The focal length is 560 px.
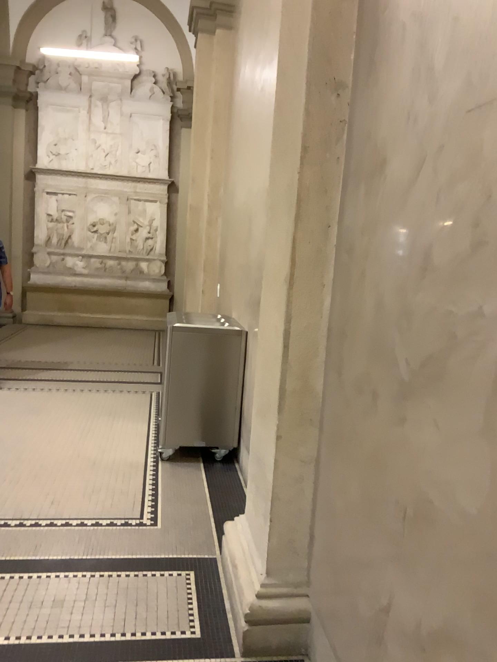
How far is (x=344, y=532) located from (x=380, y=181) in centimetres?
112

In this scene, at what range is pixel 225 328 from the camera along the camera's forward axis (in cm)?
393

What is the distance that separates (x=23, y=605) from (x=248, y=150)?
3153mm

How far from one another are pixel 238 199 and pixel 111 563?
9.01 feet

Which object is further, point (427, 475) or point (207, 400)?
point (207, 400)

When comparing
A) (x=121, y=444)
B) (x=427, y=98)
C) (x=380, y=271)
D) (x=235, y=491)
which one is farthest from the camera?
(x=121, y=444)

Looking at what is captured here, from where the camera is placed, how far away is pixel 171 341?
3908 mm

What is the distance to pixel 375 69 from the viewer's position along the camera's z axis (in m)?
1.77

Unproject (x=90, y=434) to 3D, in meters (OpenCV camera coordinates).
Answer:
(-1.28, 0.85, 4.47)

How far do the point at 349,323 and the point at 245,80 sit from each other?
10.2ft

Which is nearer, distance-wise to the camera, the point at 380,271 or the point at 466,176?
the point at 466,176

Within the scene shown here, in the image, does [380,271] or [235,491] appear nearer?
[380,271]

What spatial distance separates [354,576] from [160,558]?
1.36 metres

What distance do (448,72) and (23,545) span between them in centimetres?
275

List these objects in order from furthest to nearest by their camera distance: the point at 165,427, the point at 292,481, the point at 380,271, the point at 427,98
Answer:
the point at 165,427 > the point at 292,481 > the point at 380,271 > the point at 427,98

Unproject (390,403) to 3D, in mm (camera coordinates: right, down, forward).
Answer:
(388, 204, 1529)

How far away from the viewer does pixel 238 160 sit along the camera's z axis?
14.5 feet

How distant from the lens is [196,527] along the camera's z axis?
122 inches

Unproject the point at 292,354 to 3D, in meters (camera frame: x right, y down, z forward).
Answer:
(0.16, 0.10, 2.10)

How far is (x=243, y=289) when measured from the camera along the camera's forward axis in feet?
12.9

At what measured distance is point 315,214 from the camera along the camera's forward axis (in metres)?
2.04

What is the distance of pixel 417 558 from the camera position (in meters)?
1.33

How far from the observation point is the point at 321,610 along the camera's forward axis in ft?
6.63
